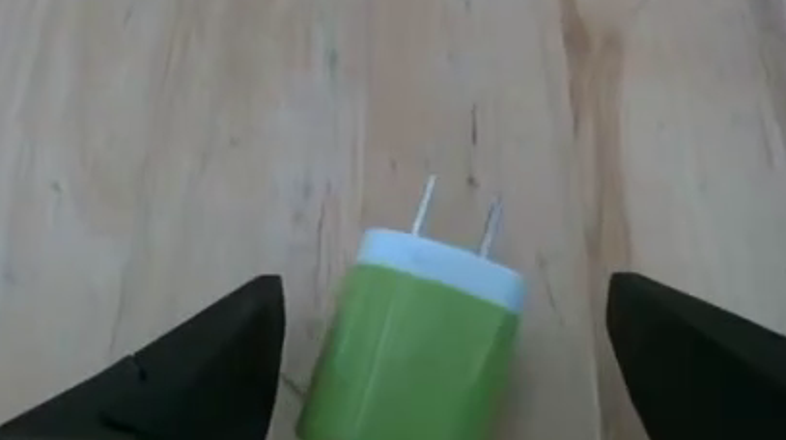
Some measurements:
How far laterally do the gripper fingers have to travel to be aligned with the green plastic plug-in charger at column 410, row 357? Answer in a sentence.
The lateral offset of the green plastic plug-in charger at column 410, row 357 from the gripper fingertips is 6 mm to the left.
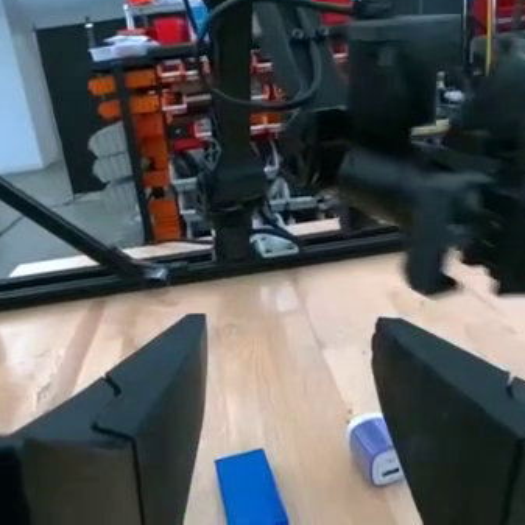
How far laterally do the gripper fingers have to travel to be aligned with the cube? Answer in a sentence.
The lateral offset of the cube from the gripper fingertips is 73 mm to the right.
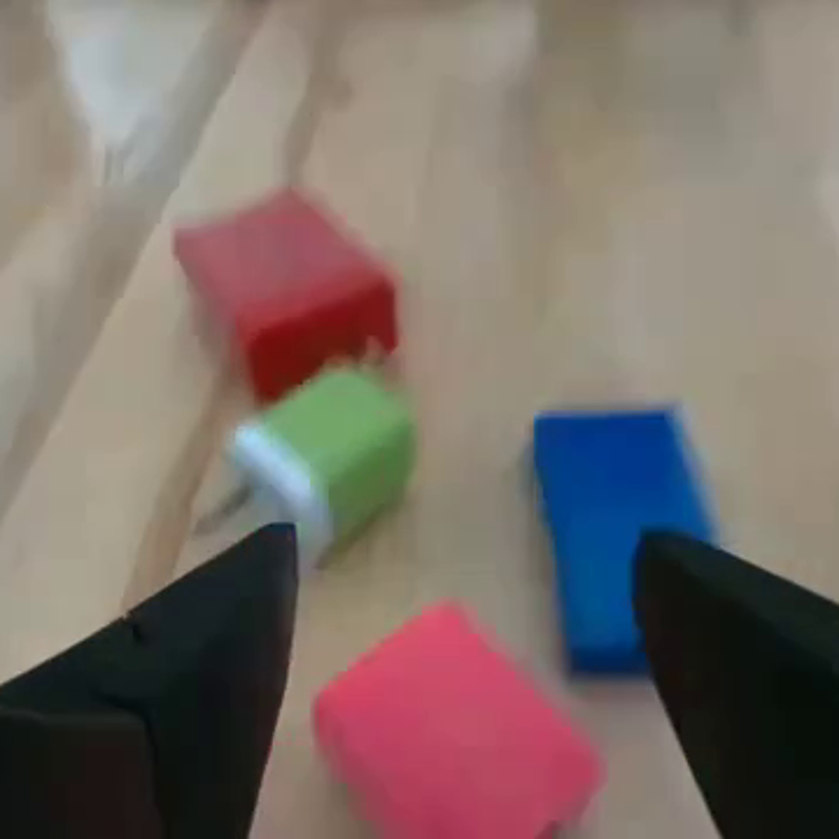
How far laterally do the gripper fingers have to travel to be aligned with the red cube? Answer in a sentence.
The lateral offset of the red cube from the gripper fingertips is 38 mm to the left.
